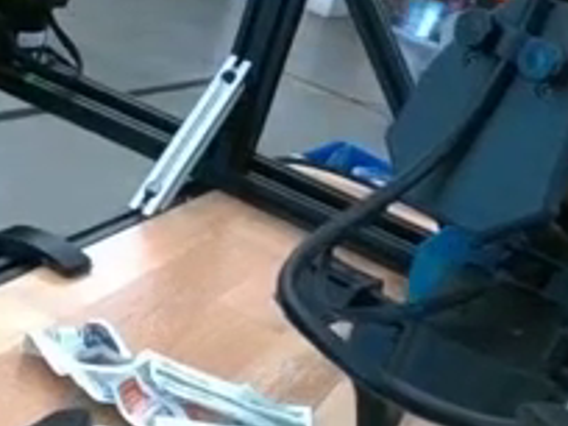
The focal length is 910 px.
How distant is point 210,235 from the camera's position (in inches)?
26.15

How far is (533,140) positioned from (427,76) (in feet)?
0.150

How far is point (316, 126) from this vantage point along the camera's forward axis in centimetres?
349.1

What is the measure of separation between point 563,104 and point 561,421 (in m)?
0.220

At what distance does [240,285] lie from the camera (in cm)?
60.4

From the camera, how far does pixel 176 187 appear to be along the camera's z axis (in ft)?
2.248

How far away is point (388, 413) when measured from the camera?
41.0 cm

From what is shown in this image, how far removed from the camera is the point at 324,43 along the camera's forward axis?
4357mm

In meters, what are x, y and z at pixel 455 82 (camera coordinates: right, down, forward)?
(0.058, -0.044, 0.320)

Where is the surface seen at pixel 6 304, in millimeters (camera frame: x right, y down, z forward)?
(-153, 51, 482)

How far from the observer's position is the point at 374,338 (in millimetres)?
366

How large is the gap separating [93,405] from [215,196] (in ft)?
1.110

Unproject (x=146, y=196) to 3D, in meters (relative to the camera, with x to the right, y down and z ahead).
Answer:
(-0.105, -0.012, 0.672)

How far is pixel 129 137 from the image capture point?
77.9cm

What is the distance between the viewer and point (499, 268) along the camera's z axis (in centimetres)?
35.3
